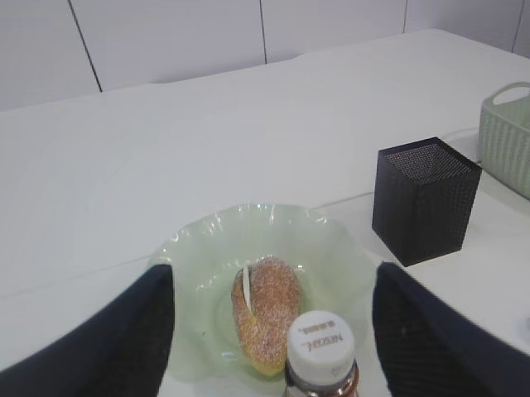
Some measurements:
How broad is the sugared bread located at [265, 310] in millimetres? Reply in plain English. It's about 53 millimeters across.
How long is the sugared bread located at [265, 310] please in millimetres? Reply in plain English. around 97 millimeters
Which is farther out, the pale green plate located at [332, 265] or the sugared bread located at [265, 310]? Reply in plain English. I'd go with the pale green plate.
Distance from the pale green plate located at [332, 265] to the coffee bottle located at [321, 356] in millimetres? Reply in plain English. Roughly 231 millimeters in a straight line.
